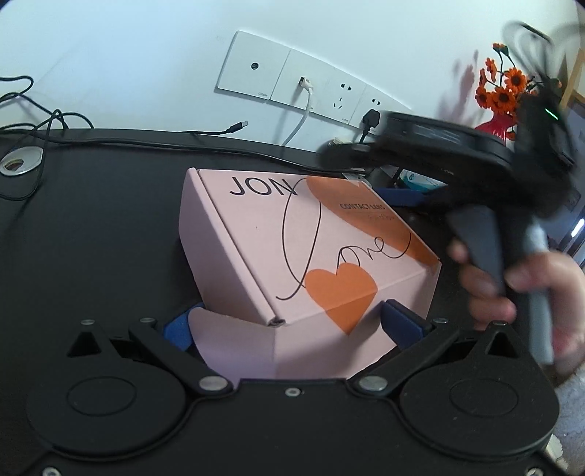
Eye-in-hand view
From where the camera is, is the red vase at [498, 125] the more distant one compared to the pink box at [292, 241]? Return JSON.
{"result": true}
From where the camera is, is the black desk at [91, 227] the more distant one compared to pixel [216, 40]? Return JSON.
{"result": false}
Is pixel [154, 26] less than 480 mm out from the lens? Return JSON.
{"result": true}
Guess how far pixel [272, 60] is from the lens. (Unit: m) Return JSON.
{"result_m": 0.325}
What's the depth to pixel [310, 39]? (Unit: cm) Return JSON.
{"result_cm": 32.7}
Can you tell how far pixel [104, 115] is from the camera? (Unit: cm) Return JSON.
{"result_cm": 26.5}
